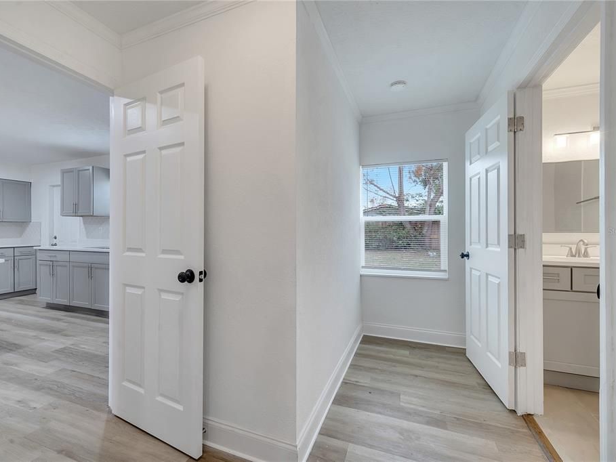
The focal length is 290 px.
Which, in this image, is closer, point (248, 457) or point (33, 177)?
point (248, 457)

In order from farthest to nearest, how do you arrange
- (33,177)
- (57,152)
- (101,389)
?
1. (33,177)
2. (57,152)
3. (101,389)

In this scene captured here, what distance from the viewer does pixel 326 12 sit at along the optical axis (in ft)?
5.79

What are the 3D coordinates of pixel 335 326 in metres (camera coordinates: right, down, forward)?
(0.21, 0.75, 2.28)

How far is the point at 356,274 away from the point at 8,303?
19.3 feet

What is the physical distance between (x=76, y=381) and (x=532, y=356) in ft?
11.1

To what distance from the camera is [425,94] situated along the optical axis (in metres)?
2.85

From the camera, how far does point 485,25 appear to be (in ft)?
6.24

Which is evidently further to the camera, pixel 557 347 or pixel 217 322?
pixel 557 347

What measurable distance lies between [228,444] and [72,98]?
346cm

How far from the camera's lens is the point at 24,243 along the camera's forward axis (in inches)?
229

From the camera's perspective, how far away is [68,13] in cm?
161

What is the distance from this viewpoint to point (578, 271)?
2.25 meters

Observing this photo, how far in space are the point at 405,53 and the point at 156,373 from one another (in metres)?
2.70

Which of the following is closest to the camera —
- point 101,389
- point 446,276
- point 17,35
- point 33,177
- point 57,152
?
point 17,35

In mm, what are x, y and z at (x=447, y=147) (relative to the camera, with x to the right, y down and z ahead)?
(1472, -886, 3139)

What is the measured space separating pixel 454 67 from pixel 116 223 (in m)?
2.76

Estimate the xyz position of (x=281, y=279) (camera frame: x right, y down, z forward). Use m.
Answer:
(-0.14, 0.25, 1.49)

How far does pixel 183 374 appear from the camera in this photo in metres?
1.56

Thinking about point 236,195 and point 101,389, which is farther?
point 101,389

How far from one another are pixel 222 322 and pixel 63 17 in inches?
76.0

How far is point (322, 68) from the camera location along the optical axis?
199 cm

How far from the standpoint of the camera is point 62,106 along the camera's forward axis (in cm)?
308
